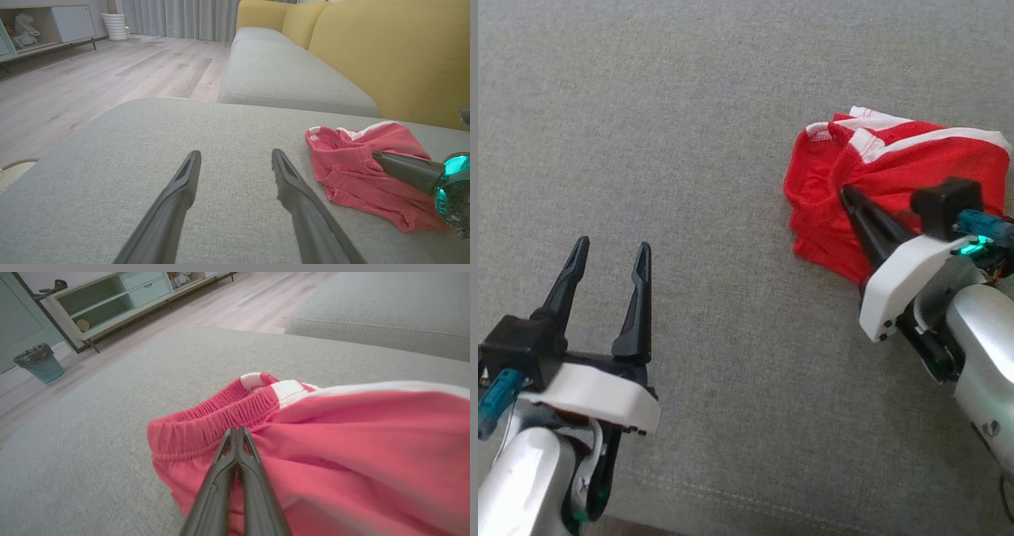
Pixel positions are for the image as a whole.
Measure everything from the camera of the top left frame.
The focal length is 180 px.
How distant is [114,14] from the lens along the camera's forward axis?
264.1 cm

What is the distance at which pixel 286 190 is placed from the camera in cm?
8.1

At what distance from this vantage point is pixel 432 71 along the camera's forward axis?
0.481 meters

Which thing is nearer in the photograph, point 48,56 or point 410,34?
point 410,34

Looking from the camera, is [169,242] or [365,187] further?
[365,187]

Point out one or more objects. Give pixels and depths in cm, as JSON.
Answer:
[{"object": "garment", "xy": [352, 172], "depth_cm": 20.3}]

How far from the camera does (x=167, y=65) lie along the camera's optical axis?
74.05 inches

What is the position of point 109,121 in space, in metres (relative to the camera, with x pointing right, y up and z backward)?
(-0.240, 0.035, -0.337)

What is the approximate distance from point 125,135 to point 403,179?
38.2 cm

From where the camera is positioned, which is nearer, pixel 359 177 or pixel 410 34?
pixel 359 177

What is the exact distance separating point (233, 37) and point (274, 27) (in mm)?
1161

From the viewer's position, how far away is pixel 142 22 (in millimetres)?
3280

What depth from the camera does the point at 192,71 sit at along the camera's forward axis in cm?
177.0

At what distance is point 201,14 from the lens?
10.382 feet

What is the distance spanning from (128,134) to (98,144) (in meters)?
0.045

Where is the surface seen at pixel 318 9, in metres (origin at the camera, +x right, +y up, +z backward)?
(0.654, 1.025, -1.364)

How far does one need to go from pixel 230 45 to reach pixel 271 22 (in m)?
0.885

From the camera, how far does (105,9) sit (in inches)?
103.22
